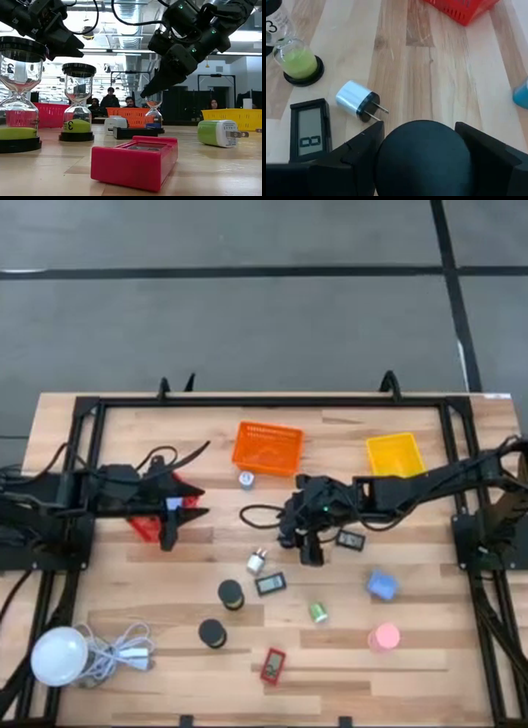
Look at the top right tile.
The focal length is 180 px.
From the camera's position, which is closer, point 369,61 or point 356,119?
point 356,119

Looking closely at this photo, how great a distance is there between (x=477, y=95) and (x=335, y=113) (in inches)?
6.54

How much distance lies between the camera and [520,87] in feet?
0.636

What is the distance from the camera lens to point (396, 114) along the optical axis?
0.647 ft

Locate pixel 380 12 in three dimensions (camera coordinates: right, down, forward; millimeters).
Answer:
(-25, -133, 277)

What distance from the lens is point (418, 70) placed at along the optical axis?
0.737ft

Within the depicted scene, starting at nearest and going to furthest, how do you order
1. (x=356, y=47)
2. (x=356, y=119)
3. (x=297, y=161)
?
(x=297, y=161)
(x=356, y=119)
(x=356, y=47)

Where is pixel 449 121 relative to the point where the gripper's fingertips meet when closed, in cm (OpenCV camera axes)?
(4.3, 0.7, 8.4)

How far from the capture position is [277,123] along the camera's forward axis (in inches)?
7.59

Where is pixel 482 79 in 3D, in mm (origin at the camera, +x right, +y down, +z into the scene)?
(107, -23, 219)

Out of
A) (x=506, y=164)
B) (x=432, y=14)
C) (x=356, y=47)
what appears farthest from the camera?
(x=432, y=14)

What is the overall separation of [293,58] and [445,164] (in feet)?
0.620

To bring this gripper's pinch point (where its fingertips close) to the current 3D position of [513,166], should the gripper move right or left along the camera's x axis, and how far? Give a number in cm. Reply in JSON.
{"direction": "right", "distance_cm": 2.4}

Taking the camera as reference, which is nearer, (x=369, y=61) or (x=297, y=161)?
(x=297, y=161)

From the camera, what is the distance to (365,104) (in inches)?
6.78

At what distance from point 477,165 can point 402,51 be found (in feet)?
0.613

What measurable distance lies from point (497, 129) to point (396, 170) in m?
0.161

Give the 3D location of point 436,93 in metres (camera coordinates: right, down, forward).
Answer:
(0.047, -0.005, 0.209)

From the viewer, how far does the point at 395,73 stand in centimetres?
22.3

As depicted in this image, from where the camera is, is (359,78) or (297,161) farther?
(359,78)

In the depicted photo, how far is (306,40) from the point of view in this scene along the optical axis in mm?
249

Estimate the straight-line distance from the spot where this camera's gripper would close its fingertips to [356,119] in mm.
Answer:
105

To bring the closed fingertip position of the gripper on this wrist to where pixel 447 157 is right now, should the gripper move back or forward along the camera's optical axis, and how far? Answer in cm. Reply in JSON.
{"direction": "back", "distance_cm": 3.7}

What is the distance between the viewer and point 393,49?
0.241 meters

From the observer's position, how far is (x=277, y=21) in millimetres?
151

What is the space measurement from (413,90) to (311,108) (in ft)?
0.370

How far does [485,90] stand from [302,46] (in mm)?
214
